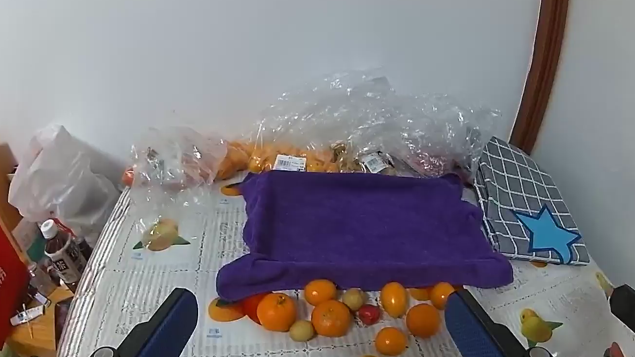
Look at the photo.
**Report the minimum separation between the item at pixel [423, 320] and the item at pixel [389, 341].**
1.8 cm

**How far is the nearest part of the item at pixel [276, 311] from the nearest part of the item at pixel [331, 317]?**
1.6 cm

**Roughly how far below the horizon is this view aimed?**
32 deg

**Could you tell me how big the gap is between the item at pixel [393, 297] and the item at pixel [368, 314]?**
1.2 cm

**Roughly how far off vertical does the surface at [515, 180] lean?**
68 deg

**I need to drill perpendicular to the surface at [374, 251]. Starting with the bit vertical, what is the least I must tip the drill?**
1 deg

